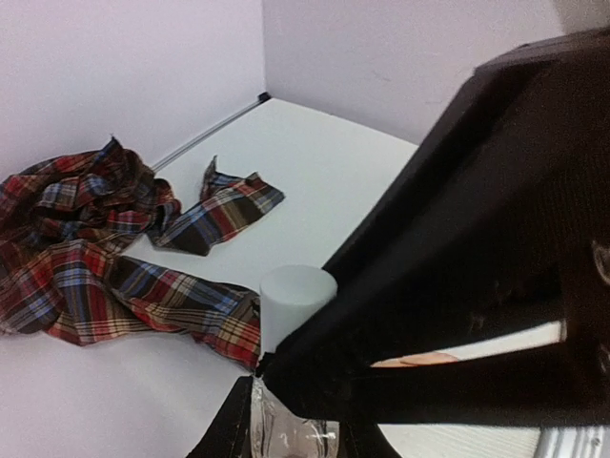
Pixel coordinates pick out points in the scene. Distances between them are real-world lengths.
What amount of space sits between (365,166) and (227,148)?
0.865 feet

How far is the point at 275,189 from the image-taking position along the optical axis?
19.74 inches

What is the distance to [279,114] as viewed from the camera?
2.316 ft

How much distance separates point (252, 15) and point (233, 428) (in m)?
0.777

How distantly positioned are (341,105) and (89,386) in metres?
0.705

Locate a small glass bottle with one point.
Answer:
(284, 434)

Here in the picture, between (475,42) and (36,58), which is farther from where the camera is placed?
(475,42)

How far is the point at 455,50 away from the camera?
19.00 inches

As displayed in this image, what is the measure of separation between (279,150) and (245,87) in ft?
0.820

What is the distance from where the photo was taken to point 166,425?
273mm

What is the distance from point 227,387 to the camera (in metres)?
0.306

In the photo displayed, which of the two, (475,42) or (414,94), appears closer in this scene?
(475,42)

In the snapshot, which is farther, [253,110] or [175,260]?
[253,110]

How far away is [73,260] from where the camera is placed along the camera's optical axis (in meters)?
0.321

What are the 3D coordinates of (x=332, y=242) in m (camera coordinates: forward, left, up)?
(0.443, -0.049, -0.027)

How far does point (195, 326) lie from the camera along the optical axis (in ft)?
0.988

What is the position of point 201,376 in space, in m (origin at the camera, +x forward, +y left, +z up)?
(0.314, 0.102, -0.165)

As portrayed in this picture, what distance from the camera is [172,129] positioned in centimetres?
60.2
